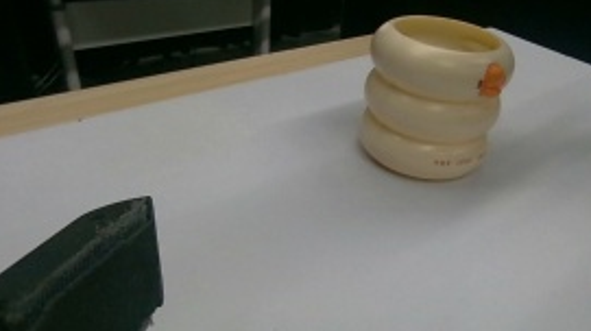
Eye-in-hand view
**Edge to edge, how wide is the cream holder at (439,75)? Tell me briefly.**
0.10 m, roughly.

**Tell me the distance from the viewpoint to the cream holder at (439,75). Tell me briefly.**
Maybe 0.30 m.

